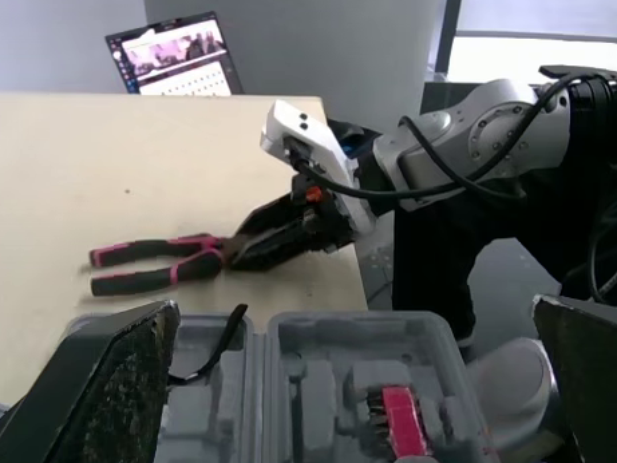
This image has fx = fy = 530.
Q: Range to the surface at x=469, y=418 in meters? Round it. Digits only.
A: 0.27
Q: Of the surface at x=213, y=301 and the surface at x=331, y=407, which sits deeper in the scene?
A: surface at x=213, y=301
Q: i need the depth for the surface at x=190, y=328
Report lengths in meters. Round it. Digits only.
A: 0.34
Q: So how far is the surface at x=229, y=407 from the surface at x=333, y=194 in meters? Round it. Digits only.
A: 0.16
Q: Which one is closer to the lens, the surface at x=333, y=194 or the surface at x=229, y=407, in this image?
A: surface at x=229, y=407
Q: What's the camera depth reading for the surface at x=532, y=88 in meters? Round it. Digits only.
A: 0.35
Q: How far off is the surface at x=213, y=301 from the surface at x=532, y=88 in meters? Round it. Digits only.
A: 0.26
